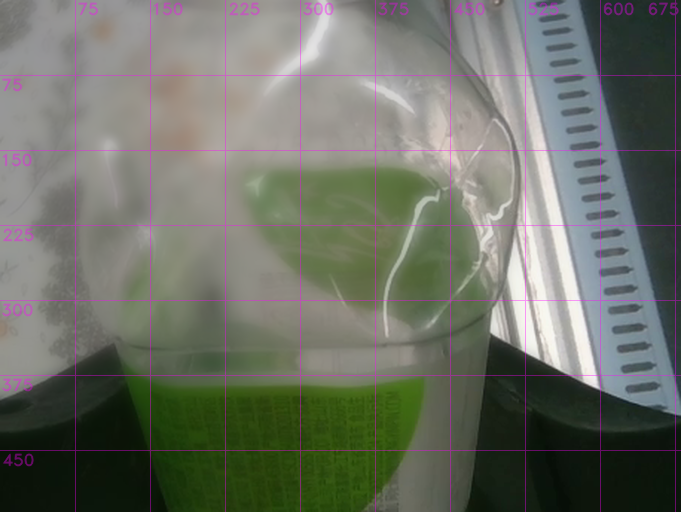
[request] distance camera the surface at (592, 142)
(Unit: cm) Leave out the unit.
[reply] 36
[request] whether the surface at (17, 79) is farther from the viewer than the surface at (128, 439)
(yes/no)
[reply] Yes
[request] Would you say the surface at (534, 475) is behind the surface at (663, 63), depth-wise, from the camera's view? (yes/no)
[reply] No
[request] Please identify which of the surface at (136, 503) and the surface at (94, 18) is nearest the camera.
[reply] surface at (136, 503)
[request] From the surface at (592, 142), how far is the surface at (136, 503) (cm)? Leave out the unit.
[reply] 34
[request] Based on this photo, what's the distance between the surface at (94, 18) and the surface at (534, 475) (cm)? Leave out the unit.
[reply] 41
